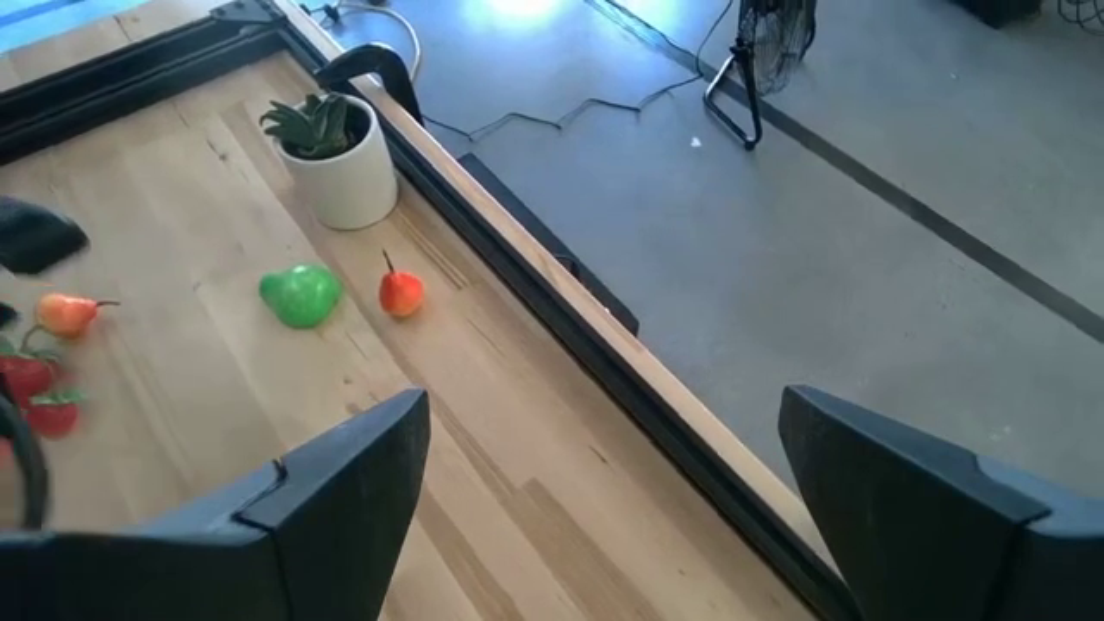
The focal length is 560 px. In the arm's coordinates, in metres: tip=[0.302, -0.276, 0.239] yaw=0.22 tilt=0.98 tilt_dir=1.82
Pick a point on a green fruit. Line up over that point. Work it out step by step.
Green fruit: at (302, 295)
Going straight down, the gripper lands at: (599, 598)
Offset right in the image ~ -0.206 m
Offset up in the image ~ 0.188 m
Image right, in the arm's axes = (cos(yaw), sin(yaw)) = (cos(0.22), sin(0.22)) = (0.976, 0.218)
Image up, in the arm's axes = (-sin(yaw), cos(yaw)) = (-0.218, 0.976)
Move = offset right * image right + offset up * image up = -0.206 * (0.976, 0.218) + 0.188 * (-0.218, 0.976) = (-0.242, 0.139) m
Goal = tip + move = (0.302, -0.276) + (-0.242, 0.139) = (0.060, -0.137) m
Distance to move = sqrt((-0.242)**2 + 0.139**2) = 0.279 m
Lined up before the move (within 0.02 m)? 0.279 >= 0.02, so no
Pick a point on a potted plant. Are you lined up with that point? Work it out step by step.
Potted plant: at (338, 156)
Going straight down, the gripper lands at: (599, 598)
Offset right in the image ~ -0.177 m
Offset up in the image ~ 0.267 m
Image right, in the arm's axes = (cos(yaw), sin(yaw)) = (cos(0.22), sin(0.22)) = (0.976, 0.218)
Image up, in the arm's axes = (-sin(yaw), cos(yaw)) = (-0.218, 0.976)
Move = offset right * image right + offset up * image up = -0.177 * (0.976, 0.218) + 0.267 * (-0.218, 0.976) = (-0.231, 0.222) m
Goal = tip + move = (0.302, -0.276) + (-0.231, 0.222) = (0.071, -0.054) m
Distance to move = sqrt((-0.231)**2 + 0.222**2) = 0.320 m
Lined up (within 0.02 m)? 0.320 >= 0.02, so no
